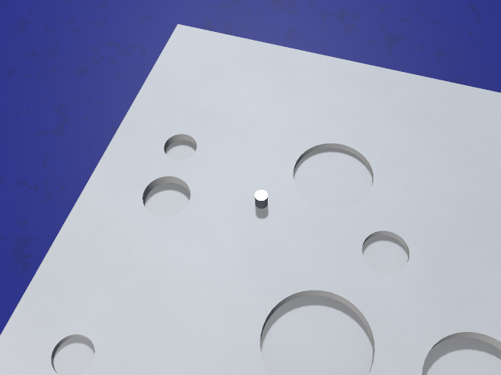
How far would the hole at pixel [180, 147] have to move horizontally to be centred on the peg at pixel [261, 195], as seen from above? 5 cm
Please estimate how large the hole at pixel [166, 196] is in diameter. 2 cm
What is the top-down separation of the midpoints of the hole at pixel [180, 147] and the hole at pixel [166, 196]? 3 cm
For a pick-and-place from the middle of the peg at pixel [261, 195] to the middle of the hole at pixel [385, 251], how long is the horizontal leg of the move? 6 cm
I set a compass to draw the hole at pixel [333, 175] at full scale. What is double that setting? 4 cm
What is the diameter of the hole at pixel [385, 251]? 2 cm
